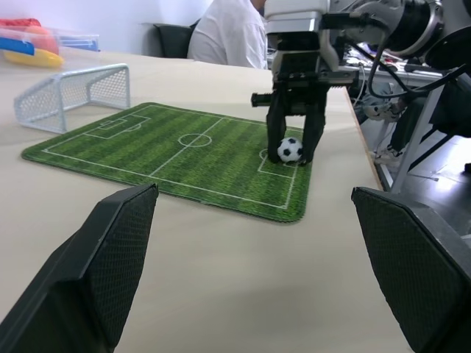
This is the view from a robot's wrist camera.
The soccer ball @ [290, 146] has a width of 0.9 in.
